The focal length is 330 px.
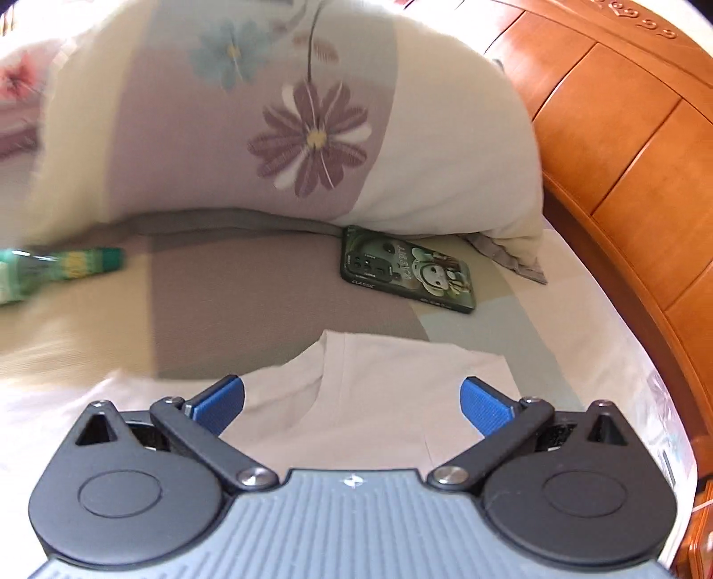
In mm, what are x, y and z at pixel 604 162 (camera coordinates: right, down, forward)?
(531, -291, 505)

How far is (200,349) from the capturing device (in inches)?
9.21

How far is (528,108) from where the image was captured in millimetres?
638

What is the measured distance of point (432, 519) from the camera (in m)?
0.046

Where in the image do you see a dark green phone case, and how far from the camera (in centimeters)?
[408,270], 35.3 centimeters

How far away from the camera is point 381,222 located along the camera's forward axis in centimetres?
35.4

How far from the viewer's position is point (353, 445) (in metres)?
0.221

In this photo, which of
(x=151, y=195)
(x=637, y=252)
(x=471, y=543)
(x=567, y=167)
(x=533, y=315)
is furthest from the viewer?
(x=567, y=167)

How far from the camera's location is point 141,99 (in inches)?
7.46

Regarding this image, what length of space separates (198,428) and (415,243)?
1.178 ft

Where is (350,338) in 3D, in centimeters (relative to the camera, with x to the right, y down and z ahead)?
(-0.2, 3.2, 27.5)

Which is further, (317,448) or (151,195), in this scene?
(151,195)

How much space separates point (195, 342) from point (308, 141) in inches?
7.50

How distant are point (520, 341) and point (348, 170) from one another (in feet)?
0.887

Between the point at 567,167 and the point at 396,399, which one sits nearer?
the point at 396,399

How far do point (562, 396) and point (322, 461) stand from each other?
11.31 inches

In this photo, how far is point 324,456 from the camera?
210mm

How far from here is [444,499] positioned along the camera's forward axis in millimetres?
51
